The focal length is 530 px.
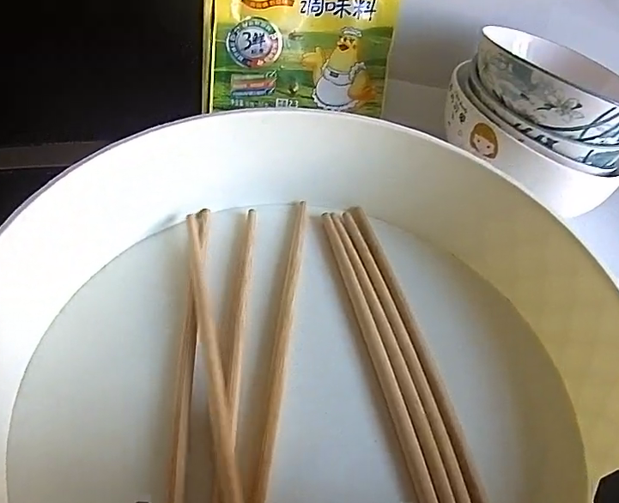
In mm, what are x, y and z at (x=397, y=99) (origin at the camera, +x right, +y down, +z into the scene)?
(67, -119, 391)

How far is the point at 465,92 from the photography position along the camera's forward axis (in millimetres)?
322

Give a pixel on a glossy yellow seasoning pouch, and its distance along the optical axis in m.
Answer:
(306, 13), 0.339 m

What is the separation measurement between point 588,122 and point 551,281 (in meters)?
0.10

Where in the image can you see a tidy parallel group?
(412, 390)

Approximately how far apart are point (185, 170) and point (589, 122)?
22.1 centimetres

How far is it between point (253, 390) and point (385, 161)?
136 mm

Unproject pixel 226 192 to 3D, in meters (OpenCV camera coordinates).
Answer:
(-0.043, -0.031, 0.272)

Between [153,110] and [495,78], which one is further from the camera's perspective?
[153,110]

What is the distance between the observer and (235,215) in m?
0.28

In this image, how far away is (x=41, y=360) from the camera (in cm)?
20.5

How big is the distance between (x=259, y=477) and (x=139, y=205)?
140 millimetres

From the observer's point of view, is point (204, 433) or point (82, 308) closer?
point (204, 433)

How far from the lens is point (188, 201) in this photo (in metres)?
0.26

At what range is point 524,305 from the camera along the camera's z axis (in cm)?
26.5

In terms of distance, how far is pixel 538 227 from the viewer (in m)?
0.25

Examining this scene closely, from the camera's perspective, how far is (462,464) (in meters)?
0.20

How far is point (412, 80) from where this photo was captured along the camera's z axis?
15.35 inches

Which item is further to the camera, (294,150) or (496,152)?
(496,152)
